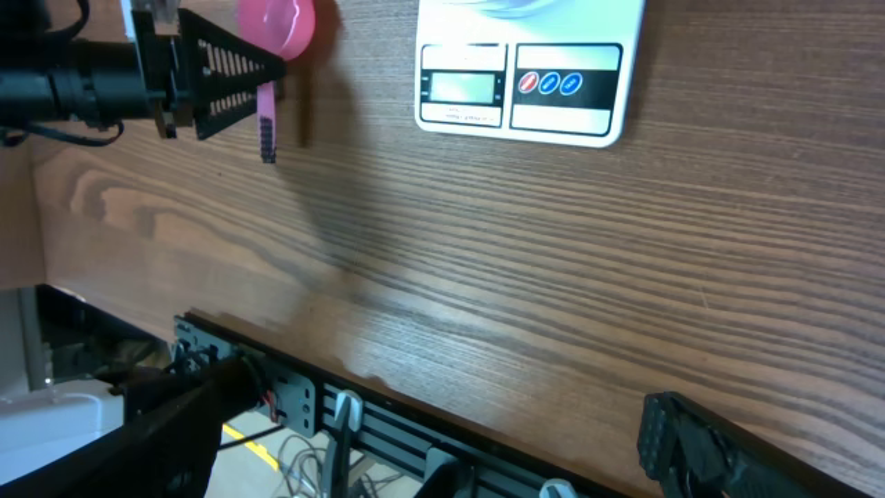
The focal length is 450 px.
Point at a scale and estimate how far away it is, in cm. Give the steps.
Location: (523, 67)
Endpoints: (417, 68), (631, 74)
Apparent size = √((631 − 417)² + (74 − 68)²) = 214 px
Physical size ≈ 15.0 cm
Distance from the camera = focal length × physical size / apparent size = 450 × 15.0 / 214 = 31.5 cm
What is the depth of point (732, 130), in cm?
26.4
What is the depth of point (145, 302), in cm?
61.8
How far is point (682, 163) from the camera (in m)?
0.280
